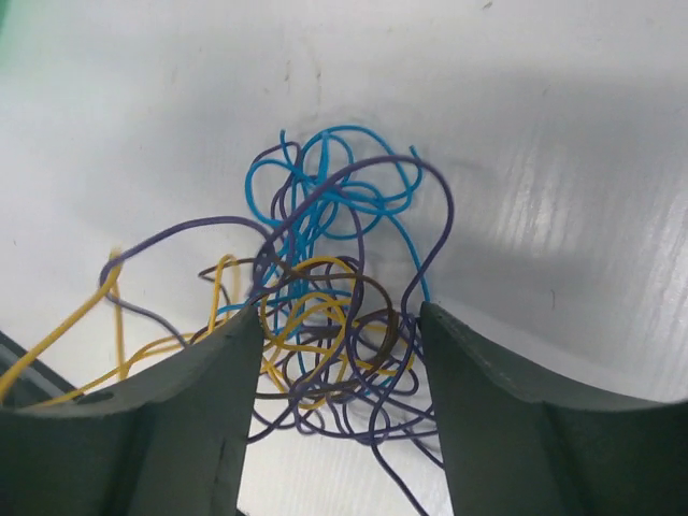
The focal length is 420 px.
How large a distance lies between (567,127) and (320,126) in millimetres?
95

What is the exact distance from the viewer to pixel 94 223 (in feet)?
0.901

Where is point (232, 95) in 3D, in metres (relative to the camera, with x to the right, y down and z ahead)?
(-0.054, -0.082, 0.202)

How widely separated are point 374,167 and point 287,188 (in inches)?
1.74

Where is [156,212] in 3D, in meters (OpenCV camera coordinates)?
(-0.109, -0.030, 0.241)

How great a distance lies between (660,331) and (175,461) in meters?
0.137

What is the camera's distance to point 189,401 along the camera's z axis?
0.252 ft

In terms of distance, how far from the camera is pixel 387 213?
0.166 metres

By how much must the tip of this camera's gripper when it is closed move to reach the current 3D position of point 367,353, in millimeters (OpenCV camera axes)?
(11, 20, 29)

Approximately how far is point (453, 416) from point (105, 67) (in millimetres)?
274

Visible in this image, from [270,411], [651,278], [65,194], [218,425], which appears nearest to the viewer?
[218,425]

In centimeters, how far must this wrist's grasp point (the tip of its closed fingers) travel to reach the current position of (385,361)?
3.7

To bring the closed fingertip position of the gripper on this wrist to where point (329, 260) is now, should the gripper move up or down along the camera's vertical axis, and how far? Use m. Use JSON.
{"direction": "up", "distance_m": 0.019}

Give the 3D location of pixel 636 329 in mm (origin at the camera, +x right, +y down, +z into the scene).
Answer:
(91, 20, 129)

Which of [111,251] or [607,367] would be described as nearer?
[607,367]

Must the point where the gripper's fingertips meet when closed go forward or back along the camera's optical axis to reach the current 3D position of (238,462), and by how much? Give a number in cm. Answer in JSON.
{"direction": "back", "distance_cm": 4.0}

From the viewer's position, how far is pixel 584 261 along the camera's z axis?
0.134 metres

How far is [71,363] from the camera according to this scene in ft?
1.026

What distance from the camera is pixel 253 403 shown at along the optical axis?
0.416ft

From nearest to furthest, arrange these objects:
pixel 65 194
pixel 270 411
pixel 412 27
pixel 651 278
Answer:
1. pixel 651 278
2. pixel 412 27
3. pixel 270 411
4. pixel 65 194

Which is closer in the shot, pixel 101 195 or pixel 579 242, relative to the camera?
pixel 579 242

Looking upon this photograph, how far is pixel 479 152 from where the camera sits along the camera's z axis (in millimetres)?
147

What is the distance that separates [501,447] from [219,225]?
17.7 cm

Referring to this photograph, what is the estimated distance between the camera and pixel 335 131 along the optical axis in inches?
6.90

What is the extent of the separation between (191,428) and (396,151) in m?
0.123

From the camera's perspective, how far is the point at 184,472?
0.074 meters

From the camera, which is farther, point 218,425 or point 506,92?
point 506,92
